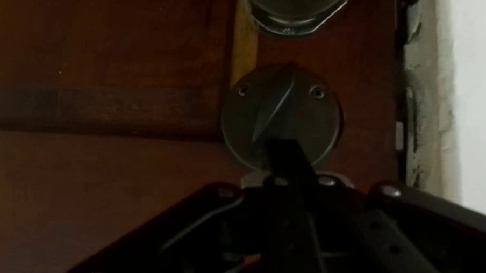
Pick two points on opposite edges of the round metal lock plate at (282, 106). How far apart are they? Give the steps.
True size: about 6.2 cm
Edges: (221, 120), (340, 111)
Size in the image = sqrt((340 - 221)^2 + (120 - 111)^2) = 119 px
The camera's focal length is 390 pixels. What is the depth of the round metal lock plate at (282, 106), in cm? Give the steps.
Distance = focal length * true size / size in the image = 390 * 6.2 / 119 = 20.3 cm
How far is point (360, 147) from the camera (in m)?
0.202
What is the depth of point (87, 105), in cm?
26.1
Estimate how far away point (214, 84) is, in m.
0.245
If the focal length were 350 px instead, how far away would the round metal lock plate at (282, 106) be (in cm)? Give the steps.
Distance = focal length * true size / size in the image = 350 * 6.2 / 119 = 18.2 cm
